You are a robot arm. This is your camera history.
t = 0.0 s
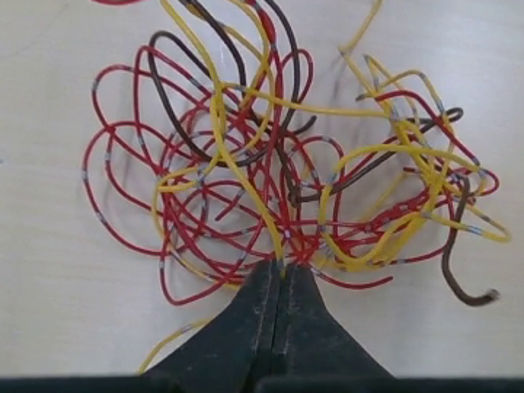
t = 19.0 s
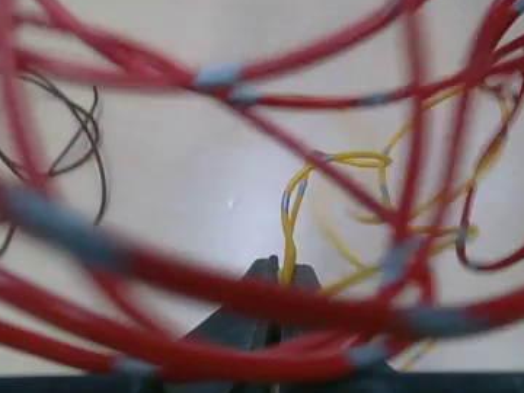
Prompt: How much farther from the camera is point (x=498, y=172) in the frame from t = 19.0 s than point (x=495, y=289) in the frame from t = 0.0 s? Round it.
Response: 7cm

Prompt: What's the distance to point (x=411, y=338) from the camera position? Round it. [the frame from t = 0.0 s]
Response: 20cm

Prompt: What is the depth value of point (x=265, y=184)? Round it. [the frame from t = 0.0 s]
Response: 20cm

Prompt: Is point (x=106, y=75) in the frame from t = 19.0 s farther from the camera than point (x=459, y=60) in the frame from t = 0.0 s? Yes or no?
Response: Yes

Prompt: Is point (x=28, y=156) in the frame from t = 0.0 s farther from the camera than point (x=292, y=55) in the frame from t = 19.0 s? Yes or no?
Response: No

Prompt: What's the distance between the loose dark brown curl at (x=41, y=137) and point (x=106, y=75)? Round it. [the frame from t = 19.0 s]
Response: 4cm

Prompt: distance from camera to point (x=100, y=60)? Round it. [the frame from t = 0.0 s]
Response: 22cm

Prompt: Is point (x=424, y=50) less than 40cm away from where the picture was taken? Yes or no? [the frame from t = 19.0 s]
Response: Yes

